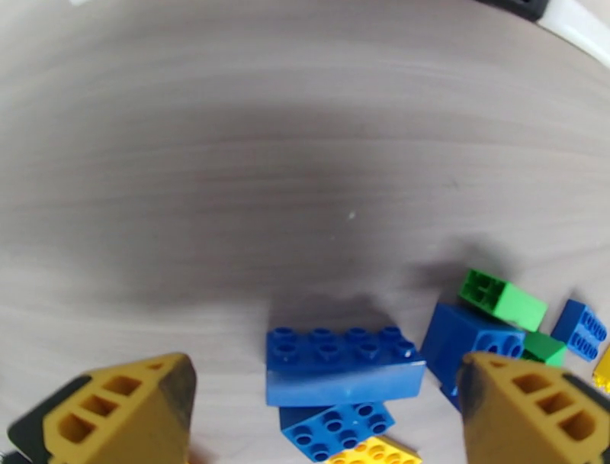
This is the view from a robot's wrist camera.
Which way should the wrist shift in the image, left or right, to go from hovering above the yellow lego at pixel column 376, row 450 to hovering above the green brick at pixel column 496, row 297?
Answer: right
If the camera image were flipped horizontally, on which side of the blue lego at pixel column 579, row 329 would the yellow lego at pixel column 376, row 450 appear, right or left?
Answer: right
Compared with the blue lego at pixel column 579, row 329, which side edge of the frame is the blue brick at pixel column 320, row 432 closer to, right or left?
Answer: left
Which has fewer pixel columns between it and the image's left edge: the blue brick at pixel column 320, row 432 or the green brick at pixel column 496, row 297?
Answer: the blue brick
